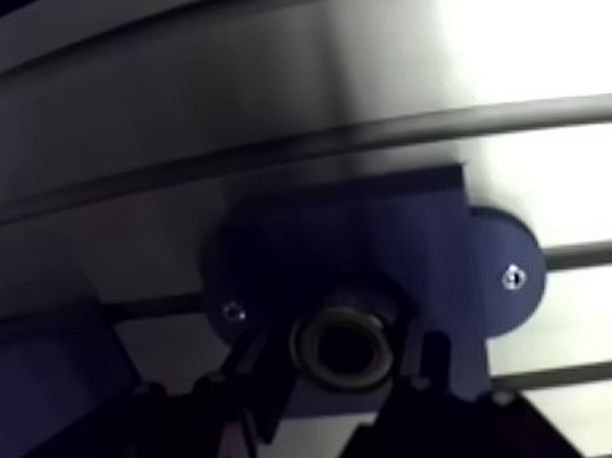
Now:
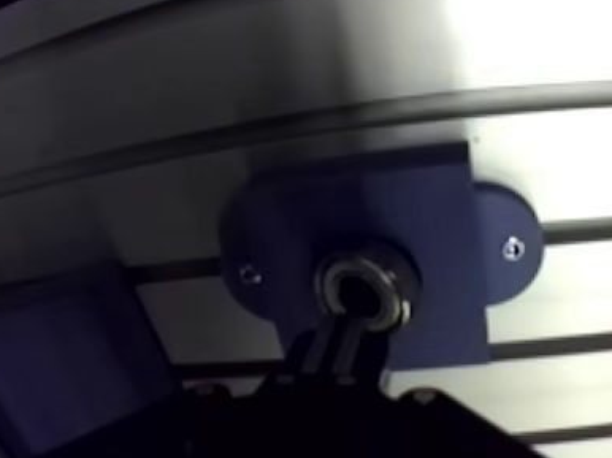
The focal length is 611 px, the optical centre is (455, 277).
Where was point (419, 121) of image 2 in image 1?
[409, 143]
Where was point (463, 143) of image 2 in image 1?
[456, 166]
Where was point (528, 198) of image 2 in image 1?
[528, 223]
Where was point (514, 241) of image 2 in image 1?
[514, 269]
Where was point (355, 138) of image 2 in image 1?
[344, 163]
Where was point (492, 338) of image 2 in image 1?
[492, 371]
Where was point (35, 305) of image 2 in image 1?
[13, 345]
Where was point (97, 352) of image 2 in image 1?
[79, 393]
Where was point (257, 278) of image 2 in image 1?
[242, 315]
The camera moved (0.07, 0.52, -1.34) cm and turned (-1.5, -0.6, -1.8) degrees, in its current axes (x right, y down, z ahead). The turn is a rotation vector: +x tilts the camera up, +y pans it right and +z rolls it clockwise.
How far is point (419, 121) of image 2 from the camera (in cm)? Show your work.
In image 1: (409, 143)
Lens distortion: small
Without the rotation = (409, 143) rotated by (1.5, 0.6, 1.8) degrees = (420, 125)
Parallax in y = 125 - 121 = 4 px, too small to triangulate
Depth by eye: about 20.1 cm
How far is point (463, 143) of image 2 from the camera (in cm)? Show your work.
In image 1: (456, 166)
Lens distortion: small
Without the rotation = (456, 166) rotated by (1.5, 0.6, 1.8) degrees = (466, 150)
Parallax in y = 150 - 143 = 7 px, too small to triangulate
Depth by eye: about 19.8 cm
